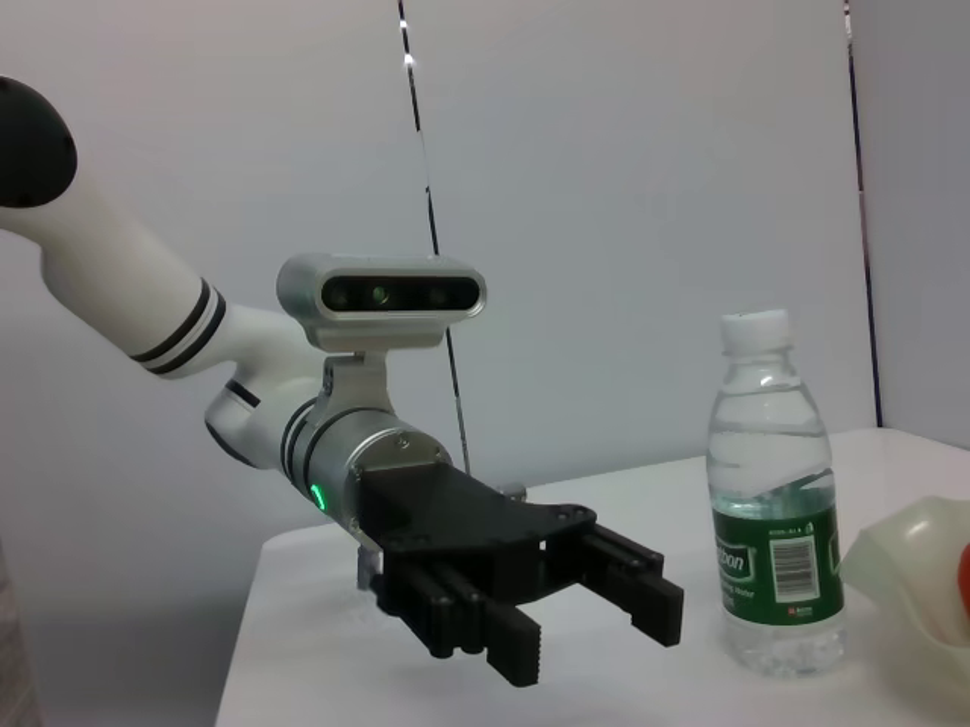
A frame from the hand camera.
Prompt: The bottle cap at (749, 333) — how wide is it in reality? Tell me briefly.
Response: Looks like 2.0 cm.

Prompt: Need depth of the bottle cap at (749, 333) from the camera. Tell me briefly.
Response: It's about 44.0 cm away.

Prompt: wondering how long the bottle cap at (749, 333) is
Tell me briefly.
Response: Somewhere around 3.1 cm.

